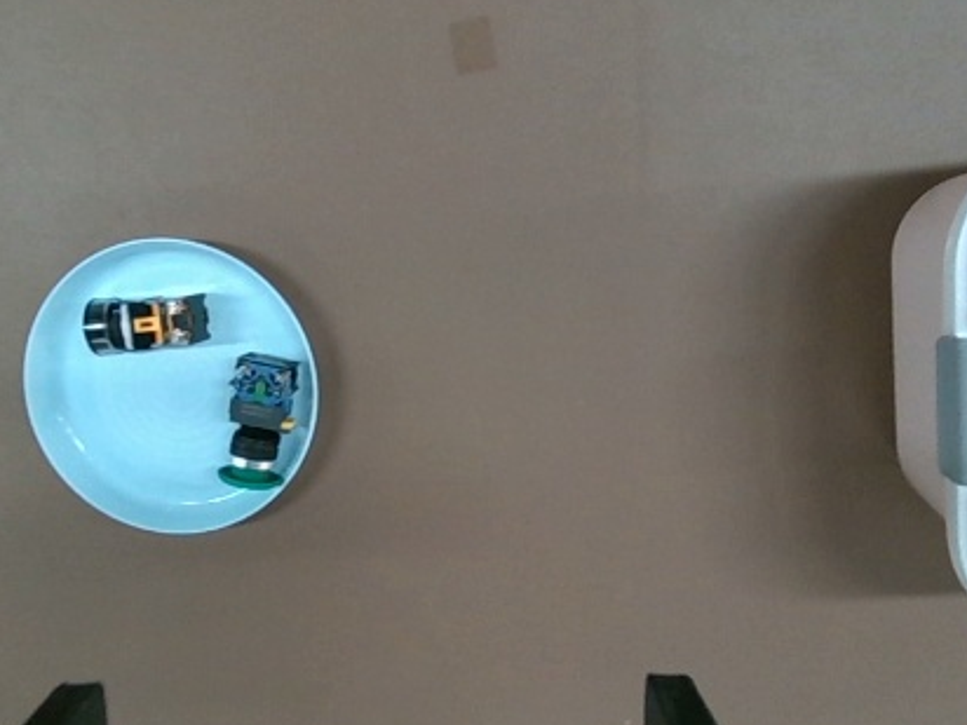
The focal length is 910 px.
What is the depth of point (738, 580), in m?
0.565
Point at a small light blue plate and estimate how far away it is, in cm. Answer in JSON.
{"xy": [116, 451], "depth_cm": 58.0}
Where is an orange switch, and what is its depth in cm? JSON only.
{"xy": [149, 322], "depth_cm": 53.0}
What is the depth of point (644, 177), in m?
0.529
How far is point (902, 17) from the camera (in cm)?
50.3
